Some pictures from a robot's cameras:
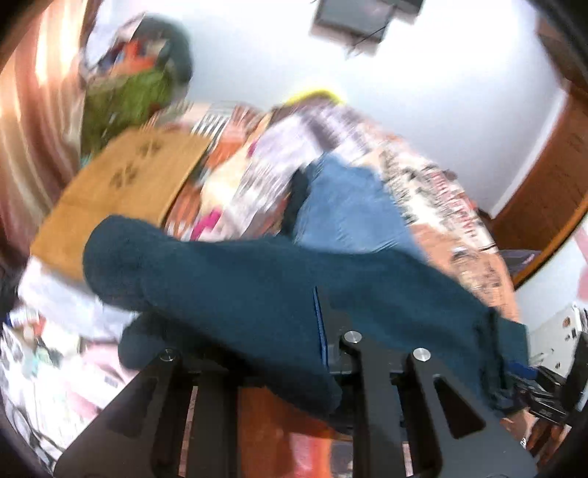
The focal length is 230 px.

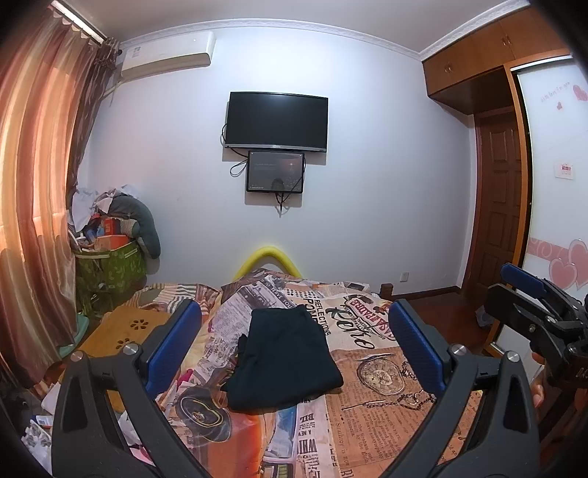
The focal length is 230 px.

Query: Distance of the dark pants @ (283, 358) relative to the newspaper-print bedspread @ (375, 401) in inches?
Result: About 9 inches
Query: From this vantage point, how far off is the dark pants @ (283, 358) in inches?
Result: About 19 inches
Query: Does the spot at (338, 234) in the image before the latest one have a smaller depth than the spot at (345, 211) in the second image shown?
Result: Yes
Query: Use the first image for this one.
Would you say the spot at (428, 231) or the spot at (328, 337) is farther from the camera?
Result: The spot at (428, 231)
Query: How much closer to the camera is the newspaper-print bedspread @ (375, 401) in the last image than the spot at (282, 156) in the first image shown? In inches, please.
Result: 6 inches
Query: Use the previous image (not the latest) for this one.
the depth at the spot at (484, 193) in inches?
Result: About 63 inches
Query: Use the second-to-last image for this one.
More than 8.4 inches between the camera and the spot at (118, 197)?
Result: Yes
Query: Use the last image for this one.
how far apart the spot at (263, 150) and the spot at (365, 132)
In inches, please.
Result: About 33 inches
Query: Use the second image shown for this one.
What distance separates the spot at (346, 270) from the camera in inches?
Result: About 71 inches
